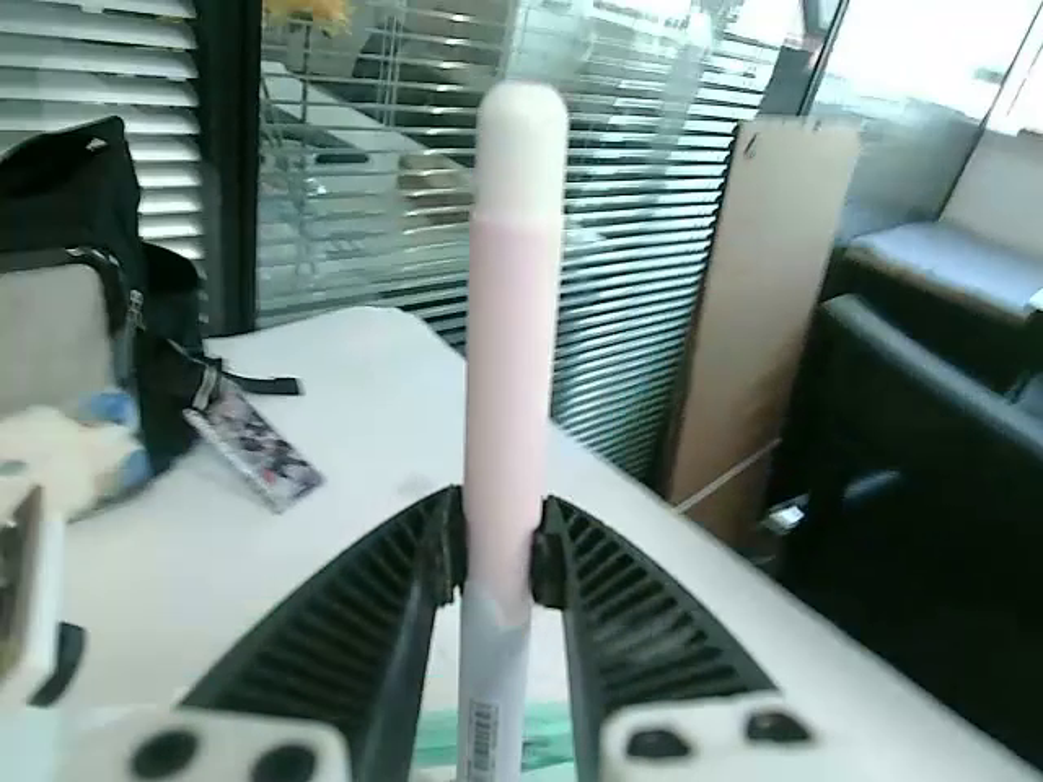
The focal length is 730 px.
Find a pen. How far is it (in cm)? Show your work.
Position in the image: (509, 294)
Edges: (465, 430), (546, 434)
Apparent size = sqrt((546 - 465)**2 + (434 - 430)**2) = 81 px
Actual size ~ 1.3 cm
Distance = focal length * actual size / apparent size = 730 * 1.3 / 81 = 11.7 cm
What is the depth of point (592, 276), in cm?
117.2
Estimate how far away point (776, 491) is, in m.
1.789
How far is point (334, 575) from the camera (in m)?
0.105
